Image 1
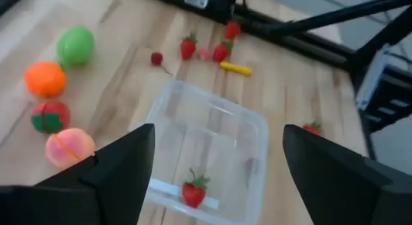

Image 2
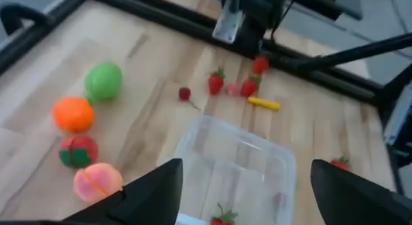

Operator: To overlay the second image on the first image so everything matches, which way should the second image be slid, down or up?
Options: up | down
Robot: up
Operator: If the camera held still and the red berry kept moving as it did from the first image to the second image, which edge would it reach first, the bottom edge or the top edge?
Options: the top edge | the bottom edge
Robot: the bottom edge
